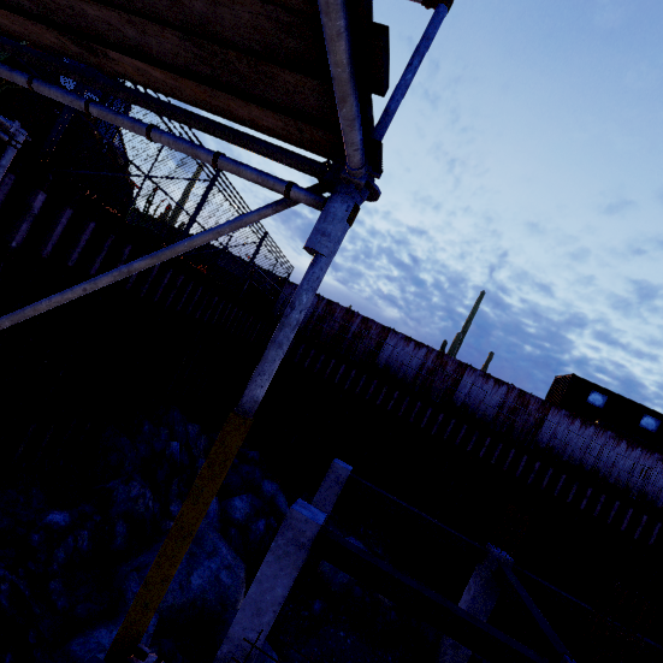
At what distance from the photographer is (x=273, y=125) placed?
1.47 metres

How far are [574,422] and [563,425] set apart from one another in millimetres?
471

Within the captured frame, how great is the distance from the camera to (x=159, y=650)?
7.09 metres

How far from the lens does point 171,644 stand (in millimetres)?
7522

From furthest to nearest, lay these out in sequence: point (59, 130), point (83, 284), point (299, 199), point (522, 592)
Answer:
point (522, 592)
point (59, 130)
point (83, 284)
point (299, 199)

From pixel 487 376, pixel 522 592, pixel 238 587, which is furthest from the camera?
pixel 487 376

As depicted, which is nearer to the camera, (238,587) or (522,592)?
(522,592)

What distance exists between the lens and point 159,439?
11031 millimetres

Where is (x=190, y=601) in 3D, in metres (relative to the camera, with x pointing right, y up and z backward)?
(-3.28, -6.28, -8.61)

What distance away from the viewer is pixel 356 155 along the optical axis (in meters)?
1.31

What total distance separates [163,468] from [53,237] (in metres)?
6.95

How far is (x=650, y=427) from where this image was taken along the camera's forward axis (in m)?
20.9

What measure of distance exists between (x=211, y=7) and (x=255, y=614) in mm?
7727

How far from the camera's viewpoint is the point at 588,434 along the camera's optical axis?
16.8m

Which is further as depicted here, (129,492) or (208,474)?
(129,492)

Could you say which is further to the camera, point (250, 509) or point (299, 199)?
point (250, 509)

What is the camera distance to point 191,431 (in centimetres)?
1273

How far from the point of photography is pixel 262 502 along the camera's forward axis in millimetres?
13348

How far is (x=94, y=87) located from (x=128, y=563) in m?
9.68

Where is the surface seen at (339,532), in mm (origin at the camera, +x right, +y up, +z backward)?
(306, -7657, -14197)

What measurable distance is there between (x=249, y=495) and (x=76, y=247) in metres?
9.77

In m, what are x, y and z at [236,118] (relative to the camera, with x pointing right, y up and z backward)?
(-0.38, 0.83, -1.56)

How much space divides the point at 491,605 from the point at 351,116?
12.8 meters
